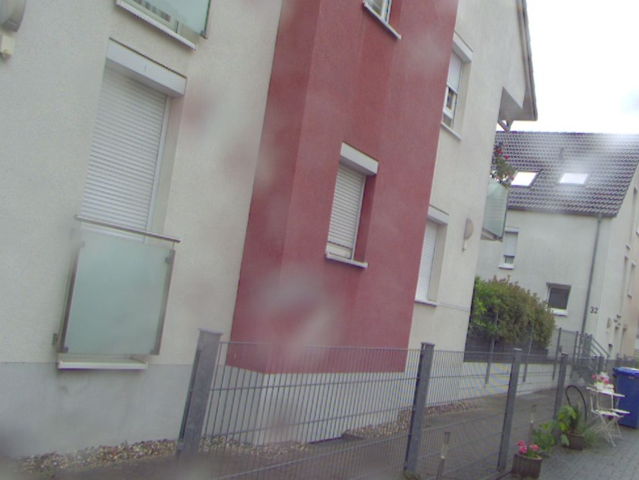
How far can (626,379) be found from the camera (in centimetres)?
1262

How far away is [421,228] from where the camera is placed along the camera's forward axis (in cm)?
986

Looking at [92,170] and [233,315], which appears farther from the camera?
[233,315]

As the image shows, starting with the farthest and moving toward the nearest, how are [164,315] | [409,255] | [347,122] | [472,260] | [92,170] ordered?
1. [472,260]
2. [409,255]
3. [347,122]
4. [164,315]
5. [92,170]

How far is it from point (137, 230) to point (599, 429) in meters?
6.74

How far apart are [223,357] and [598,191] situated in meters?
21.7

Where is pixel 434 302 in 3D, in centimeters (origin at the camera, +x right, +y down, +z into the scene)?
(197, 103, 1177)

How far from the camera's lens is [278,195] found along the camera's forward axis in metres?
7.38

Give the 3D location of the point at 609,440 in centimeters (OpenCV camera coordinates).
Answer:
(445, 294, 1012)

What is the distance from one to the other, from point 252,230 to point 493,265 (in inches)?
792

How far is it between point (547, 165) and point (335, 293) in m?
22.3

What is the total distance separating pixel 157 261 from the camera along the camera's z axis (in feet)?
21.6

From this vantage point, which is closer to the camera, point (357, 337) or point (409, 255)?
point (357, 337)

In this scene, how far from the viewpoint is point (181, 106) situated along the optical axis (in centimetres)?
674

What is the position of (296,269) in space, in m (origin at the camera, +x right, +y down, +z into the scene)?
(-0.23, 0.31, 7.42)

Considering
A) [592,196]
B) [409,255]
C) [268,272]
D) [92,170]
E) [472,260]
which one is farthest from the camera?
[592,196]

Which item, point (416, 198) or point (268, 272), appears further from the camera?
point (416, 198)

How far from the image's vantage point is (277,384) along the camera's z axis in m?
7.30

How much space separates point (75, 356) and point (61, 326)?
41 cm

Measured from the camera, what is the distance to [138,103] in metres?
6.43

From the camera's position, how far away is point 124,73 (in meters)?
6.21

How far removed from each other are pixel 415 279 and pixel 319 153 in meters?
2.93

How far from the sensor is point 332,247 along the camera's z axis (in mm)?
8359
